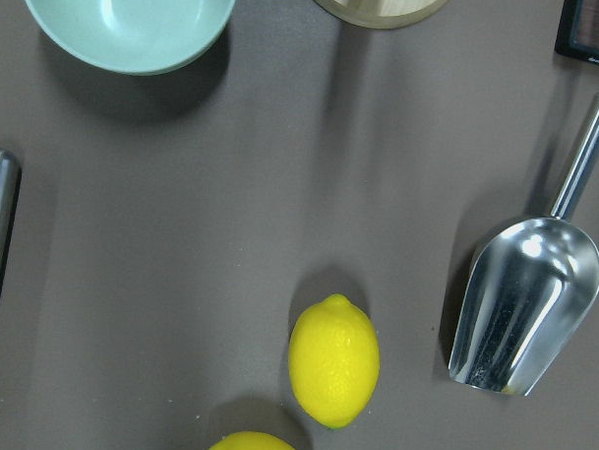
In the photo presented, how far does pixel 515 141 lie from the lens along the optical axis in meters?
0.368

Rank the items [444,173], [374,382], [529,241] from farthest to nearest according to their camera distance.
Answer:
[444,173] > [529,241] > [374,382]

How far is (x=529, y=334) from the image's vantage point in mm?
346

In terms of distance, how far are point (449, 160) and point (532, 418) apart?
227mm

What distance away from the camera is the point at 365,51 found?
35.4 cm

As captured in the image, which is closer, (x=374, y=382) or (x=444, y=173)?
(x=374, y=382)

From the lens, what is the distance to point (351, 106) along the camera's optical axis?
35.4 cm

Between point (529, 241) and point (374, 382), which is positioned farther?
point (529, 241)

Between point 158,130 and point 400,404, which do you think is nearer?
point 158,130

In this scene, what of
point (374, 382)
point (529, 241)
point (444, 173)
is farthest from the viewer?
point (444, 173)

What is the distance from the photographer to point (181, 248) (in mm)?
345

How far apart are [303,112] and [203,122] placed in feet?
0.251

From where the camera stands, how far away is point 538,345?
34.6cm

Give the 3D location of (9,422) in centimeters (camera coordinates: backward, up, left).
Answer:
(-33.7, -14.6, 21.4)

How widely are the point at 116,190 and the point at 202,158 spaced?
6.7 cm

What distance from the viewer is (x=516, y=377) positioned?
13.76 inches

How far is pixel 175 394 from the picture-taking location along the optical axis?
34.8cm

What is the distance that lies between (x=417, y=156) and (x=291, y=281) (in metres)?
0.140

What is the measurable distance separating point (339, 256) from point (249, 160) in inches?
4.03

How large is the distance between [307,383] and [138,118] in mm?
226

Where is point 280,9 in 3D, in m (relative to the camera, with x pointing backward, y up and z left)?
(-0.347, 0.165, 0.014)

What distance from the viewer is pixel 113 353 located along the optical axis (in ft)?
1.124

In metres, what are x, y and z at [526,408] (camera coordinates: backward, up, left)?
(-0.376, -0.152, -0.189)
